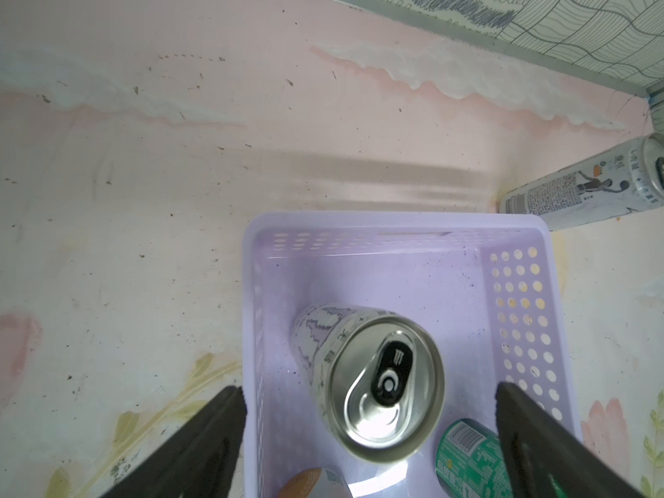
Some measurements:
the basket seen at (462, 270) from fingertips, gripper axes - right 10.4 cm, down 7.9 cm and forward 20.4 cm
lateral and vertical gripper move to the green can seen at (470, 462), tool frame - right 8.3 cm and down 16.7 cm
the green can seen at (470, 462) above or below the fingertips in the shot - below
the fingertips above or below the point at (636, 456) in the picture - above
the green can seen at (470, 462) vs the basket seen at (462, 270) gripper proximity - the green can
